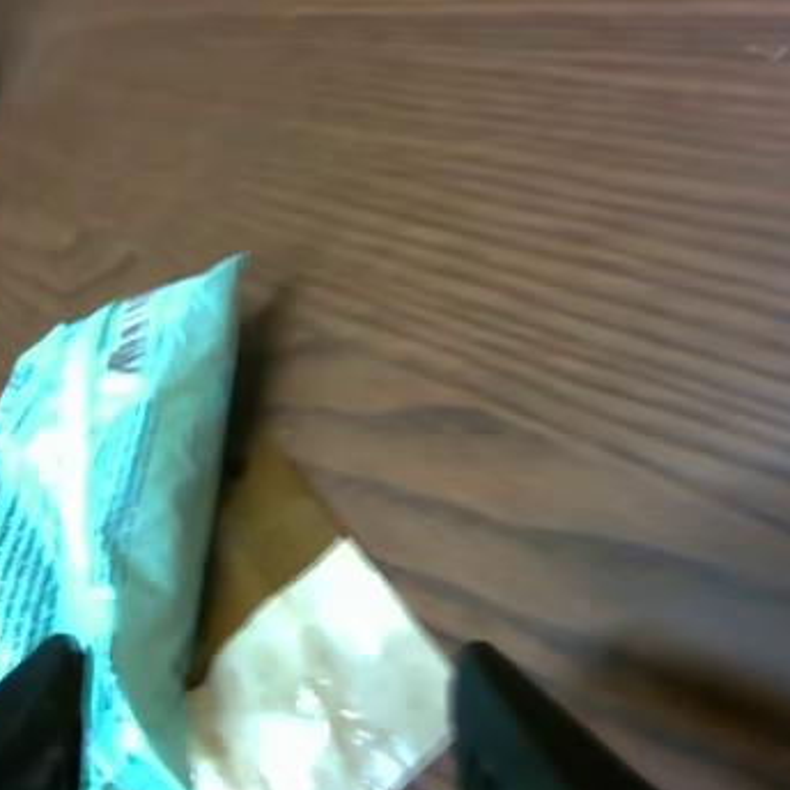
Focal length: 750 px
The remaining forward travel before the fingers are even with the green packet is 0.05 metres.
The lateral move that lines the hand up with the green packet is 0.04 metres left.
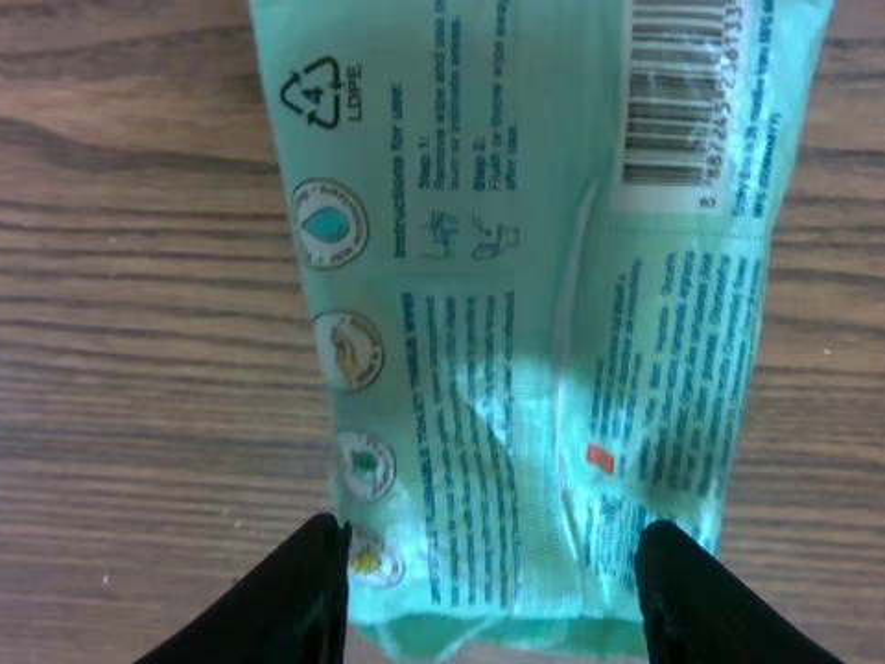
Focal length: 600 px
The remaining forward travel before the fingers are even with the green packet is 0.01 metres.
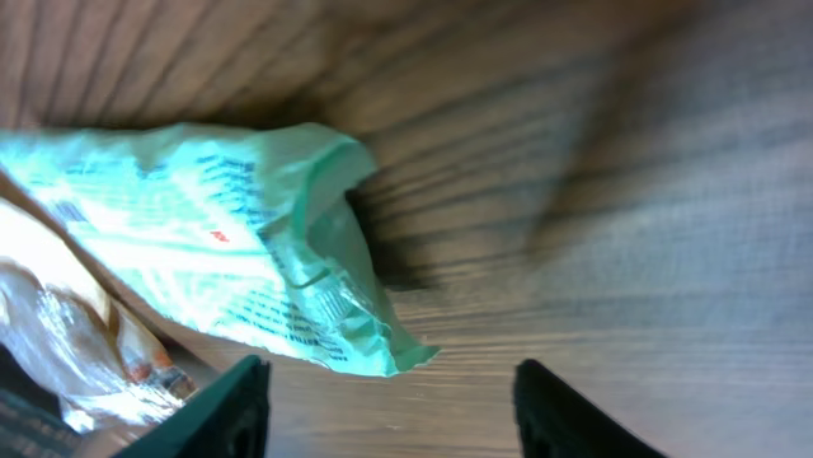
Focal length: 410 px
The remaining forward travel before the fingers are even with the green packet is 0.01 metres.
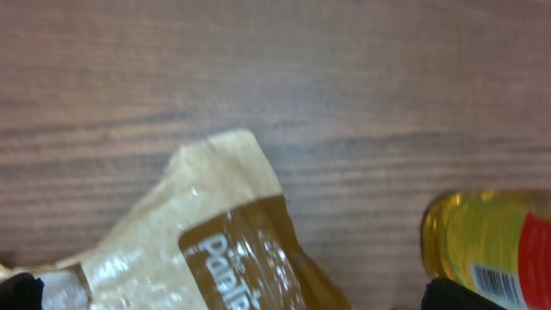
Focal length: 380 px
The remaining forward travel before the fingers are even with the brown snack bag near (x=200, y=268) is 0.07 metres.
